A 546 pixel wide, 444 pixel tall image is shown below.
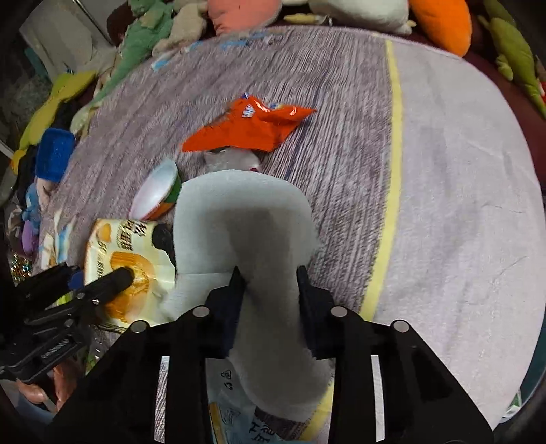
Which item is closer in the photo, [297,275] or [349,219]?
[297,275]

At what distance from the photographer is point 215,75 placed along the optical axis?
26.0cm

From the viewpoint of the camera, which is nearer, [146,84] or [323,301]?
[323,301]

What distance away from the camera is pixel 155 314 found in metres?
0.134

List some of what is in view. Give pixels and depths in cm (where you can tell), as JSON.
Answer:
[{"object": "blue block", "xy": [54, 153]}, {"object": "empty plastic cup", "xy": [158, 194], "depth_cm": 16.4}, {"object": "orange snack wrapper", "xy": [248, 128]}, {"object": "white paper tissue", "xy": [245, 225], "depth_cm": 11.1}]

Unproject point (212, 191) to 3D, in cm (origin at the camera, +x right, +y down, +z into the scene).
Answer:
(-3.2, -1.6, 11.2)

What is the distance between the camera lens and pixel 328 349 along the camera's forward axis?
0.065 metres

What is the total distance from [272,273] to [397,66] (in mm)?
304

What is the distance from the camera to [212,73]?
0.874 ft

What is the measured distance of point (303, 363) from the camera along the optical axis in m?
0.088

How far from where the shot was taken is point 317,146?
6.69 inches

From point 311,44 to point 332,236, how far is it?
30.1cm

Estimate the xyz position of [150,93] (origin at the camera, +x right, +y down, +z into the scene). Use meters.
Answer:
(-0.232, -0.245, 0.303)

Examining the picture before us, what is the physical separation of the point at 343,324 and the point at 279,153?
0.146 meters

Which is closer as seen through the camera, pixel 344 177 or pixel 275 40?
pixel 344 177

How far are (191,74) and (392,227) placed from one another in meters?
0.376

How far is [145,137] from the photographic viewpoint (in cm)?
24.2

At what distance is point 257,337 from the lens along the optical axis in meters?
0.096
